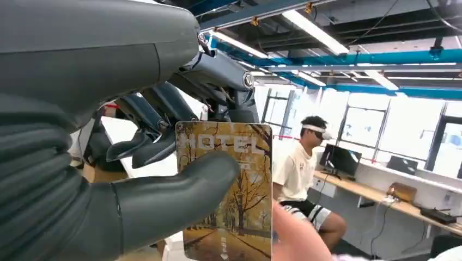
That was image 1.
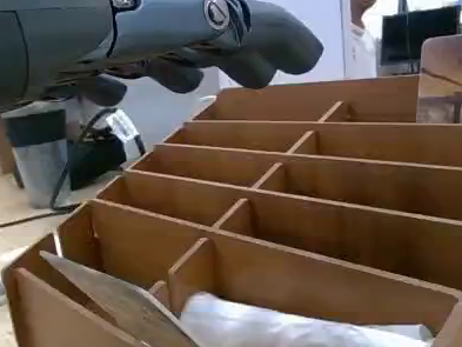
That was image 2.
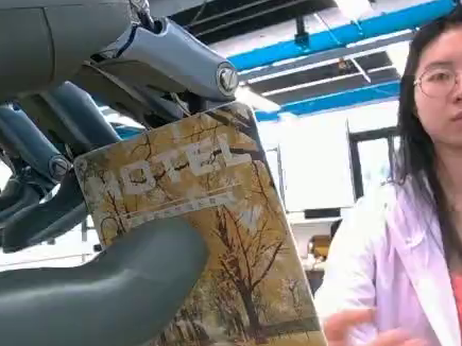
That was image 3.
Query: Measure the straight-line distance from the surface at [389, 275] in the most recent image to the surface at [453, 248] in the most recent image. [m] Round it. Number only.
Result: 0.1
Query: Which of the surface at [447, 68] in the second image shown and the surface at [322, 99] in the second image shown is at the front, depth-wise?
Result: surface at [447, 68] in the second image shown
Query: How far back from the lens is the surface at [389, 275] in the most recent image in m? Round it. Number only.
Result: 0.7
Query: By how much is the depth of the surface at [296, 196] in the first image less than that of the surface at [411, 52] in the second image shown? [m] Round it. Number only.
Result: 1.1
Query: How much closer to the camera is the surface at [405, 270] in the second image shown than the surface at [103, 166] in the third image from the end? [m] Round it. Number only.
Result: 0.8
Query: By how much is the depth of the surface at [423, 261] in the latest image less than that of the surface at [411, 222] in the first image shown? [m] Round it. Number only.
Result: 1.4
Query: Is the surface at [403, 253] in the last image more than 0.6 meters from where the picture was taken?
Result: yes
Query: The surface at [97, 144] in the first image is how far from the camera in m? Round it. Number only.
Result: 1.0
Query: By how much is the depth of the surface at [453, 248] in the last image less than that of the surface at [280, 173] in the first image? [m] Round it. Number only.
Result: 1.1
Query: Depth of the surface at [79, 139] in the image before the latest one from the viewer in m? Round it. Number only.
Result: 0.7
